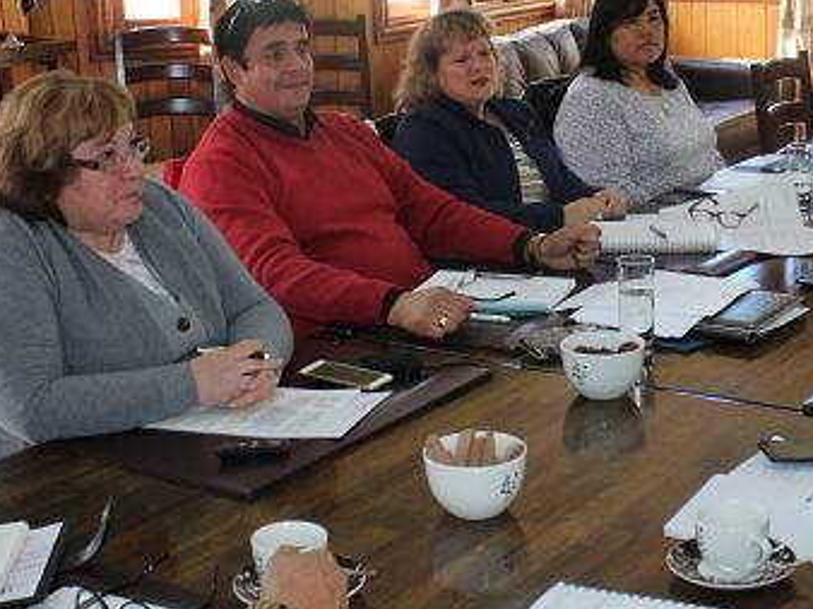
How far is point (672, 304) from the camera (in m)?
2.721
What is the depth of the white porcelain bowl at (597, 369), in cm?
221.5
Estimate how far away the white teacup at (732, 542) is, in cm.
168.2
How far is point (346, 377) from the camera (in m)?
2.338
